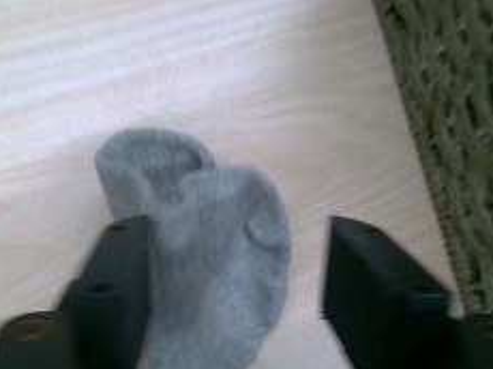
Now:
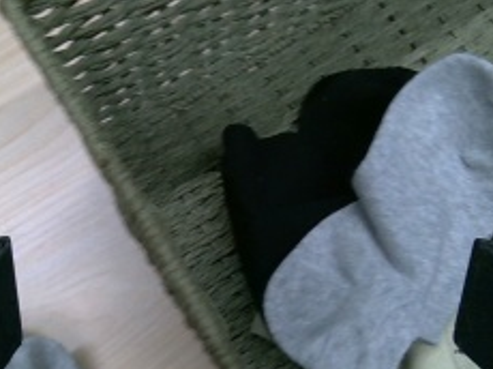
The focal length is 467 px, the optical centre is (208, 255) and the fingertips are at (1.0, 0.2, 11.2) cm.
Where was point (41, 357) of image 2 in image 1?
[237, 202]
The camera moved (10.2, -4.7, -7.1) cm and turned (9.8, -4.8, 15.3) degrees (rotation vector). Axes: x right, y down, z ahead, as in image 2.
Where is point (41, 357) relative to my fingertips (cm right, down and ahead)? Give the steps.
Match in image 1: (237, 202)
Lens distortion: small
Without the rotation = (237, 202) rotated by (-9.8, 4.8, -15.3) degrees = (271, 270)
Shift in x = 271 - 41 = 230 px
Pixels from centre = 271 - 208 = 63 px
Depth = (focal length * move right - pixels from centre * move ahead) / shift = (467 * 10.2 - 63 * (-7.1)) / 230 = (4763.4 - (-447.3)) / 230 = 5210.7 / 230 = 22.7 cm
Right of the camera = (x - centre x) * depth / focal length = (41 - 208) * 22.7 / 467 = -8.1 cm
Down from the camera = (y - centre y) * depth / focal length = (357 - 255) * 22.7 / 467 = 5.0 cm
Offset = (right, down, depth) - fingertips = (-8.1, 5.0, 22.7) - (1.0, 0.2, 11.2) = (-9.1, 4.8, 11.5) cm
Between the fingers? no
